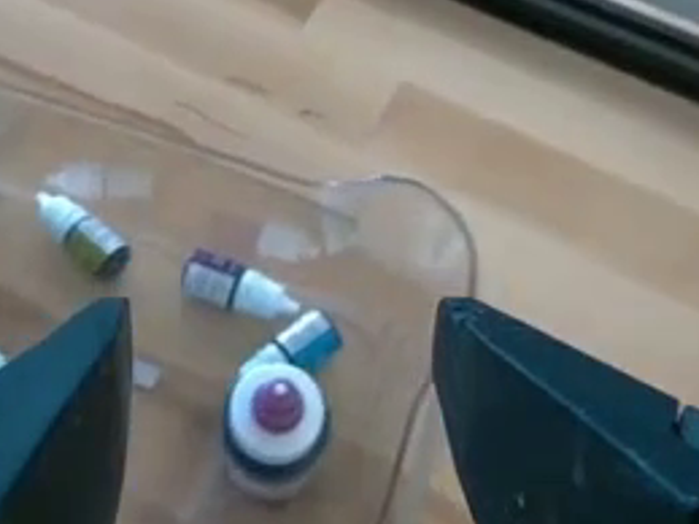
- nearer the camera? pixel <228, 482> or pixel <31, 60>
(A) pixel <31, 60>
(B) pixel <228, 482>
- (B)
- nearer the camera? pixel <149, 190> or pixel <586, 460>
(A) pixel <149, 190>
(B) pixel <586, 460>
- (B)
- nearer the camera? pixel <411, 236> or pixel <530, 441>
(A) pixel <530, 441>
(B) pixel <411, 236>
- (A)
- How much distance separates the camera from pixel <190, 347>?
(A) 36.6cm
(B) 24.3cm
- (A)
- Give an estimate of the distance between pixel <31, 60> and pixel <530, 441>.
(A) 18.9cm
(B) 77.5cm
(C) 38.2cm
- (C)
- What distance is there between pixel <228, 482> and pixel <149, 190>?
(A) 6.8cm
(B) 13.2cm
- (B)
